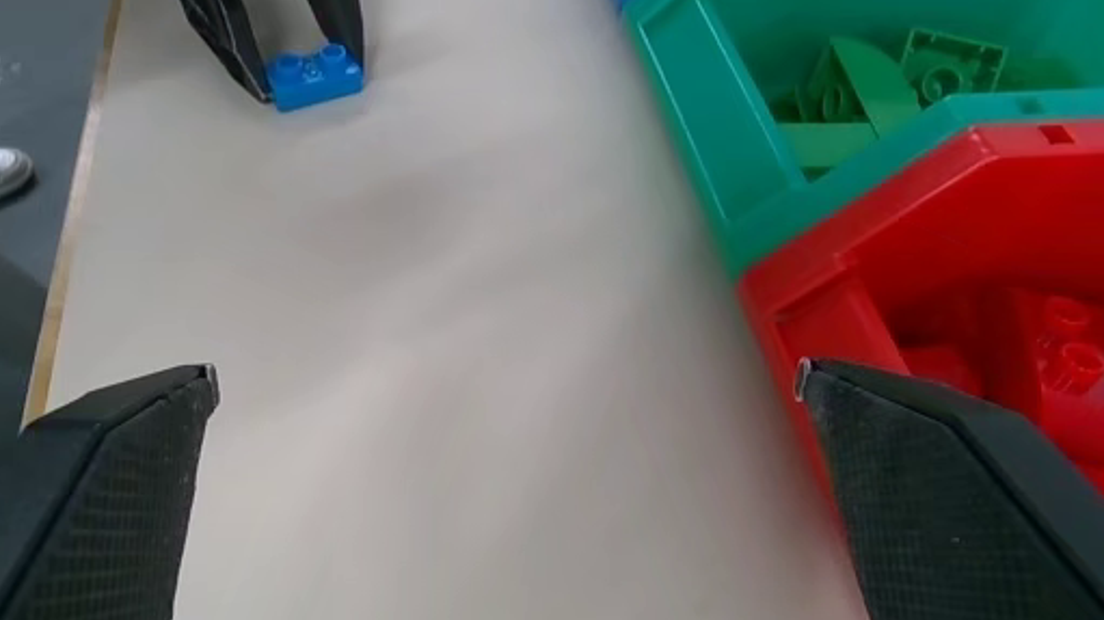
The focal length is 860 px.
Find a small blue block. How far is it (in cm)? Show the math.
Location: (303, 83)
Edges: (273, 86), (359, 65)
Span in the image = sqrt((359 - 273)**2 + (86 - 65)**2) = 89 px
Physical span ~ 3.1 cm
Distance from the camera = focal length * physical span / span in the image = 860 * 3.1 / 89 = 30.0 cm
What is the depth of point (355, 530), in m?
0.210
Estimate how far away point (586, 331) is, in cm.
25.0
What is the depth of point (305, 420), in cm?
23.0
